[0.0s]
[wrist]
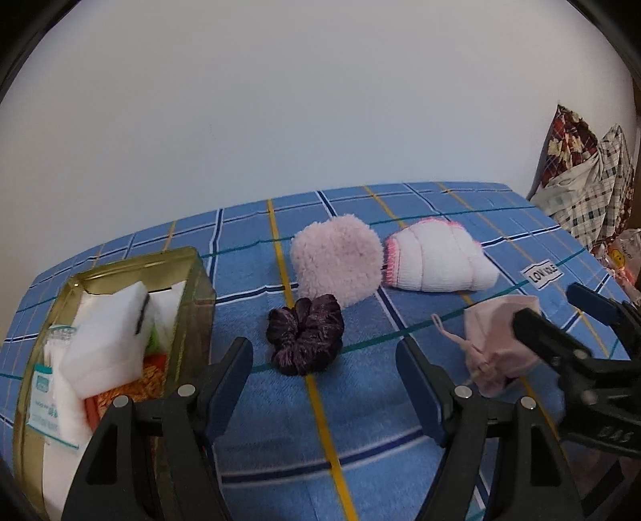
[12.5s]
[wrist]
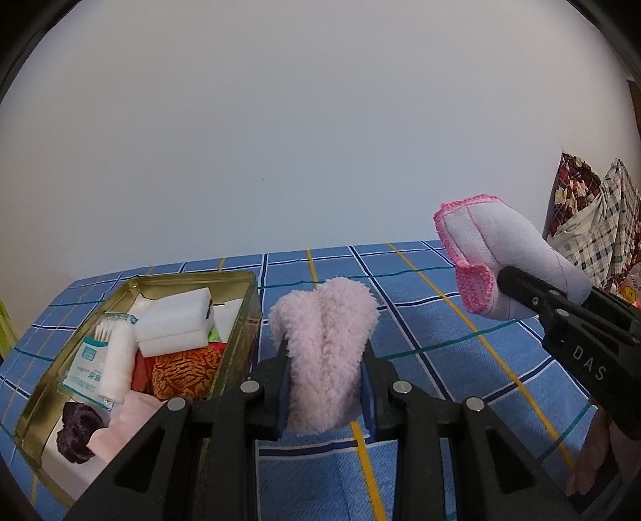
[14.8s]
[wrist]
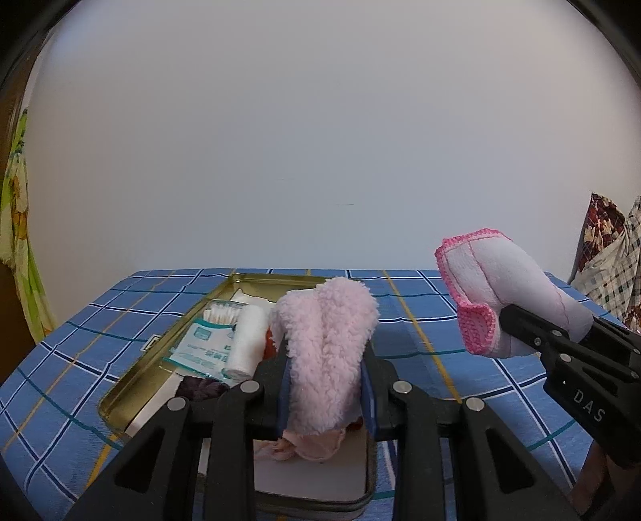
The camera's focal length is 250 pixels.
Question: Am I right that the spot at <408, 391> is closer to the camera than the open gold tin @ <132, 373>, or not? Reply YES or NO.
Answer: YES

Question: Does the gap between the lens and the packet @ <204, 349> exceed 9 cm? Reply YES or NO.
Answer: YES

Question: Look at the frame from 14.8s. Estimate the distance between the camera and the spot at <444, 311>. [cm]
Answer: 35.1 cm

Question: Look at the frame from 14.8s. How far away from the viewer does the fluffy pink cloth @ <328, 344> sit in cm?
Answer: 10.1 cm

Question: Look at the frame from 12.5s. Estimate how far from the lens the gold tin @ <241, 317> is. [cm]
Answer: 19.9 cm

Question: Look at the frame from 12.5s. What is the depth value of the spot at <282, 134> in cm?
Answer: 35.9 cm

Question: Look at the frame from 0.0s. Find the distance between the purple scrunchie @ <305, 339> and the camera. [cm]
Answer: 15.3 cm

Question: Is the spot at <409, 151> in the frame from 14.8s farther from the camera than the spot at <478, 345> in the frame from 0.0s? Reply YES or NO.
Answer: YES

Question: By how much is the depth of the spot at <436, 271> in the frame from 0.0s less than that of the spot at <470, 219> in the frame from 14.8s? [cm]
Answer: 28.0 cm

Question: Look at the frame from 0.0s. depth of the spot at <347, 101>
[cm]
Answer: 29.8 cm

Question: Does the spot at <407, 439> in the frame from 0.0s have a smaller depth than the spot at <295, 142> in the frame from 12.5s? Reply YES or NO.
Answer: YES

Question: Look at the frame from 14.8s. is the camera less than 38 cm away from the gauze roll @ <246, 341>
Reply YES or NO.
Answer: YES

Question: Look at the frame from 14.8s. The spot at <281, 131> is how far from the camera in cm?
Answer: 41.4 cm

